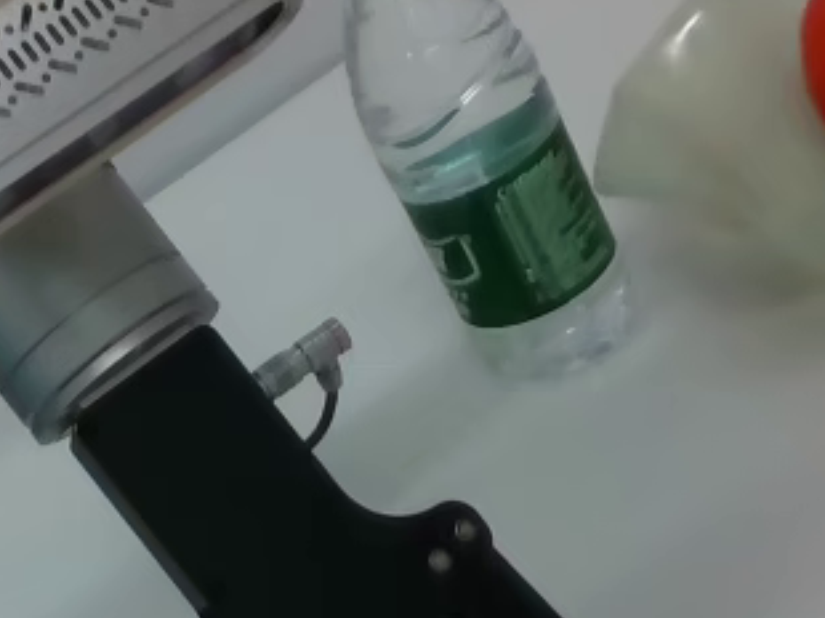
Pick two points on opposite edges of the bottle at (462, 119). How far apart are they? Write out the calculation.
Actual size ≈ 5.9 cm
Edges: (377, 156), (545, 84)
Apparent size = sqrt((545 - 377)^2 + (156 - 84)^2) = 183 px
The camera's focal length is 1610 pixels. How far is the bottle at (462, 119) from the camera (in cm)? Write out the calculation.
Depth = focal length * actual size / apparent size = 1610 * 5.9 / 183 = 51.9 cm
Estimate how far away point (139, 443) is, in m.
0.359
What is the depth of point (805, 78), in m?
0.569
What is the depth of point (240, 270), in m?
0.794
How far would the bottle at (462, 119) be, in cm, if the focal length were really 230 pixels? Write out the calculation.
Depth = focal length * actual size / apparent size = 230 * 5.9 / 183 = 7.4 cm
